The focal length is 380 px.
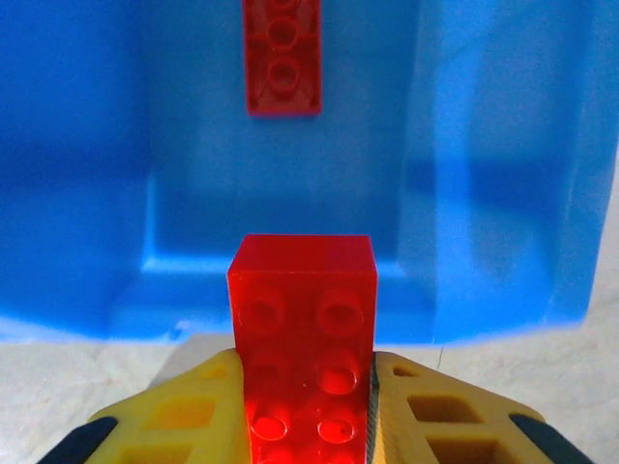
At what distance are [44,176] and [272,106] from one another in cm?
9.2

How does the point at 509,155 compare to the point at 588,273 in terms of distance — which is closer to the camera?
the point at 588,273

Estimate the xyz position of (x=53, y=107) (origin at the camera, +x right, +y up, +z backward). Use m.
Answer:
(-0.074, 0.037, -0.111)

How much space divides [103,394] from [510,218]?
0.722 ft

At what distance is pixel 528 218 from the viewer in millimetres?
102

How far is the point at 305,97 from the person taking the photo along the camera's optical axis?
16.6 cm

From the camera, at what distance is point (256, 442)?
9.3 cm

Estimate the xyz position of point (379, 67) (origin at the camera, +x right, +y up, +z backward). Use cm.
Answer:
(3.6, 7.9, -18.0)

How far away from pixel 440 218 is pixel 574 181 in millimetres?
67

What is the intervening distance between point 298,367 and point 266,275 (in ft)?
0.08

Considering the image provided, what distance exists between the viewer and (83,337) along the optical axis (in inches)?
5.14

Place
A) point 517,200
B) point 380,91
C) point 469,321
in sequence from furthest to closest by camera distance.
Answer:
point 380,91, point 469,321, point 517,200

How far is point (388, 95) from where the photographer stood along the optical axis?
18.3 centimetres

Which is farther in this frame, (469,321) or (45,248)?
(469,321)

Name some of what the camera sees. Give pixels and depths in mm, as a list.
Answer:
- blue bin (503,192): 114 mm

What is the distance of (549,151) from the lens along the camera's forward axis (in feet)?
0.32

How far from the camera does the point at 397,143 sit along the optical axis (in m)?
0.19

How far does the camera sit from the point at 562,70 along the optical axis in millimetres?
93
